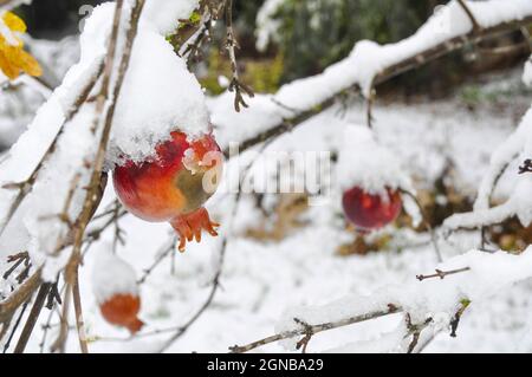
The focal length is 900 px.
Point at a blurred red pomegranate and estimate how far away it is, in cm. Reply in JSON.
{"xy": [371, 208], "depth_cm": 107.8}
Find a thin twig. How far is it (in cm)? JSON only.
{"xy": [317, 329], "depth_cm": 70.5}
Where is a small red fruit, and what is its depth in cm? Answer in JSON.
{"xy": [174, 184], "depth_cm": 65.5}
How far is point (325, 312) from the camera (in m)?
0.741
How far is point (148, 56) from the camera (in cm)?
64.3
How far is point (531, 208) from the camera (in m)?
0.841
